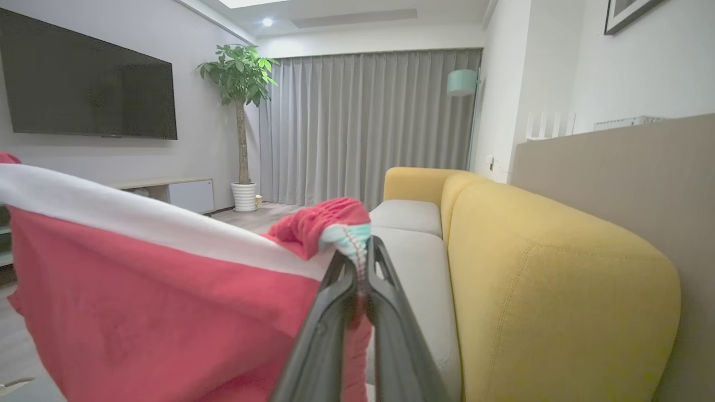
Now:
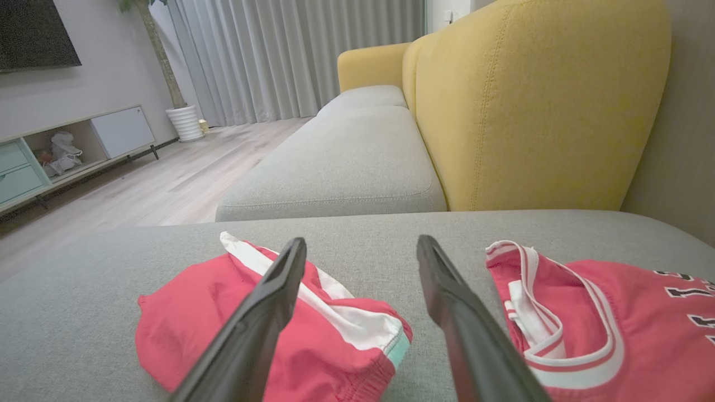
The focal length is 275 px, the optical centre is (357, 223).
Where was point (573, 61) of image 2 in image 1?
[584, 305]
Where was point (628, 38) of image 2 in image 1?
[637, 296]
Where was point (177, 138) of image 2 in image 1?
[233, 207]
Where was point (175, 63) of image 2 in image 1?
[251, 148]
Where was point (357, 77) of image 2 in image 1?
[400, 190]
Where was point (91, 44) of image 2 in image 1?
[191, 125]
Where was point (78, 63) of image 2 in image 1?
[175, 138]
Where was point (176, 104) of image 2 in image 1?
[242, 180]
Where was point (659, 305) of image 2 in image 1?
out of view
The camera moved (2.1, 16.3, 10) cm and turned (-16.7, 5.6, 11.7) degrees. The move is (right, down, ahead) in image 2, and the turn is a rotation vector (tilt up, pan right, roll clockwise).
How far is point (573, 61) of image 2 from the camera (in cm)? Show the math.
Same point in image 1: (584, 305)
Lens distortion: too large to triangulate
Depth: about 38.8 cm
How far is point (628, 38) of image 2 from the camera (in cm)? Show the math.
Same point in image 1: (637, 296)
Lens distortion: too large to triangulate
Depth: about 36.8 cm
